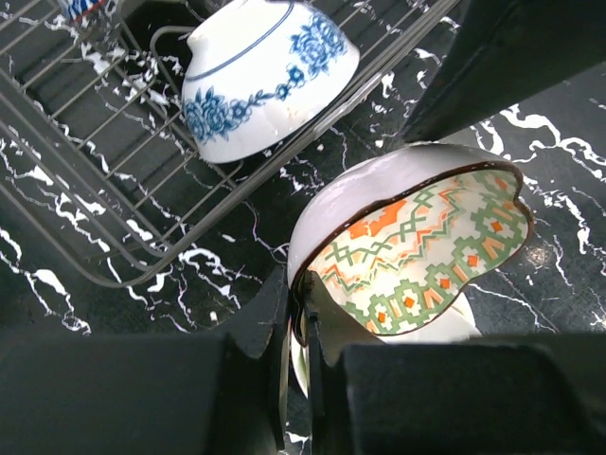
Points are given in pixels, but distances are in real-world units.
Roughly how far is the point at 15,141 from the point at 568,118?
45.1 centimetres

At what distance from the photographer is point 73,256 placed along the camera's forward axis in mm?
272

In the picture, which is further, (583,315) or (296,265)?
(583,315)

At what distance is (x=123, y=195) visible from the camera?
26.0 cm

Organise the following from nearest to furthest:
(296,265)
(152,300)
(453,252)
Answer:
(296,265) → (453,252) → (152,300)

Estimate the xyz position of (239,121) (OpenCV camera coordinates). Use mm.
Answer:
(-34, -57, 192)

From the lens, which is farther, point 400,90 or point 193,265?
point 400,90

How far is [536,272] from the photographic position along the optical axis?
300 mm

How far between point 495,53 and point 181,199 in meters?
0.251

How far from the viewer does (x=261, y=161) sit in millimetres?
291

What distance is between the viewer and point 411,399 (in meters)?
0.036

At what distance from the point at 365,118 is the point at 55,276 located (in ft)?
0.880

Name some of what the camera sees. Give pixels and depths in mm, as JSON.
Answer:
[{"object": "blue-flowered bowl", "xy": [270, 76], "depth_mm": 184}, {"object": "patterned bowl", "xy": [417, 256], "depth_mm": 174}, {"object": "rack", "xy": [123, 190], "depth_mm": 281}]

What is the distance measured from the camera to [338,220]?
106 mm

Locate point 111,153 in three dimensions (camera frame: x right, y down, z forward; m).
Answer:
(-0.149, -0.060, 0.283)

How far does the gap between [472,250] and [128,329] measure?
0.784 ft

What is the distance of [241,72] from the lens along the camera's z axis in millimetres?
185

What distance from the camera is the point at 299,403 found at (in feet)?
0.896
